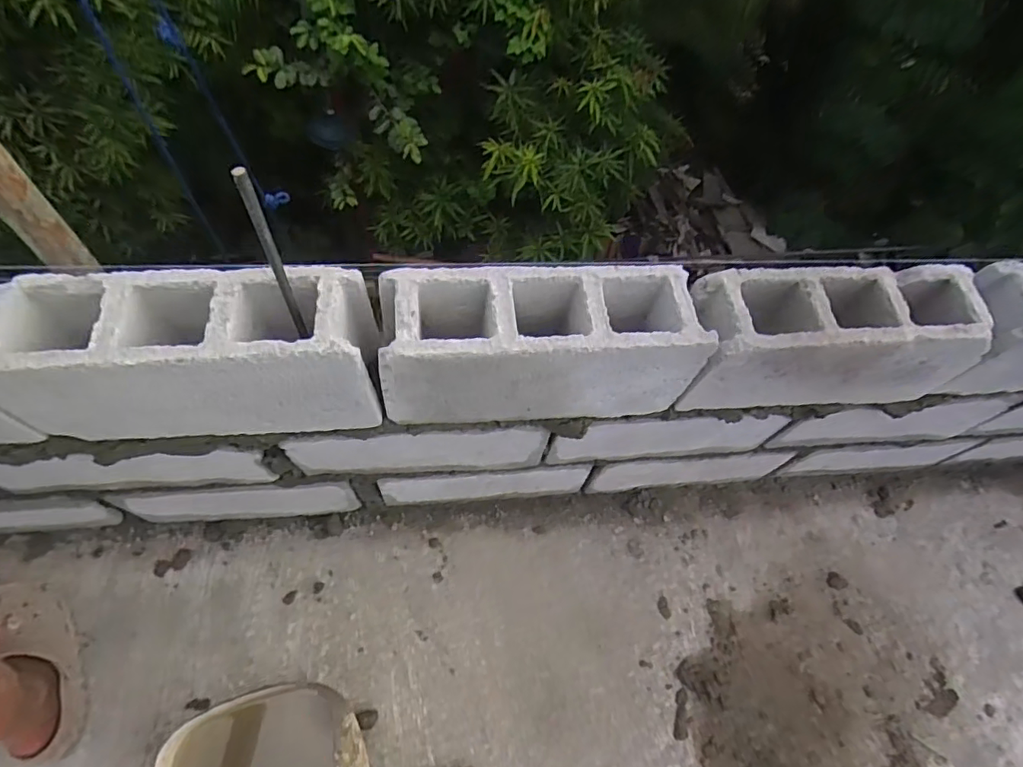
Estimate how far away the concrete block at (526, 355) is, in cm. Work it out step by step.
Edges: (380, 347), (718, 338)
True size ≈ 43.9 cm
Size in the image = √((718 − 380)² + (347 − 338)²) = 338 px
Focal length ≈ 540 px
Depth = focal length × true size ÷ size in the image = 540 × 43.9 ÷ 338 = 70.1 cm
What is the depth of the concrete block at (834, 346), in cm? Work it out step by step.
Edges: (702, 326), (991, 316)
True size ≈ 40.8 cm
Size in the image = √((991 − 702)² + (326 − 316)²) = 289 px
Depth = focal length × true size ÷ size in the image = 540 × 40.8 ÷ 289 = 76.2 cm
